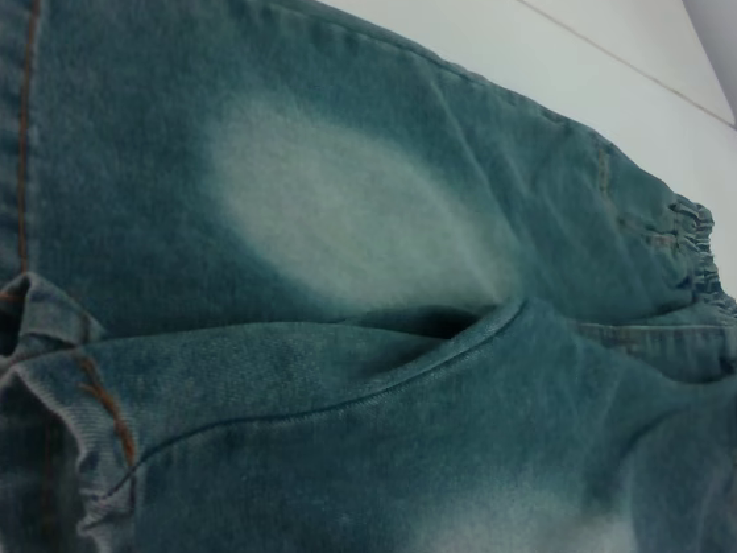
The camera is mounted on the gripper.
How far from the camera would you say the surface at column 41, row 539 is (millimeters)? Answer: 183 millimeters
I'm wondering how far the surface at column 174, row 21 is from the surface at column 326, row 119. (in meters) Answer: 0.07 meters
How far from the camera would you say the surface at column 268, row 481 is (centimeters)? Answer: 23 centimeters
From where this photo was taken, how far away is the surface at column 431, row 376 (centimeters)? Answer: 27 centimeters
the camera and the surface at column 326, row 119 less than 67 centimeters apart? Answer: yes
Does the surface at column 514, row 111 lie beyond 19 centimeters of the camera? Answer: yes
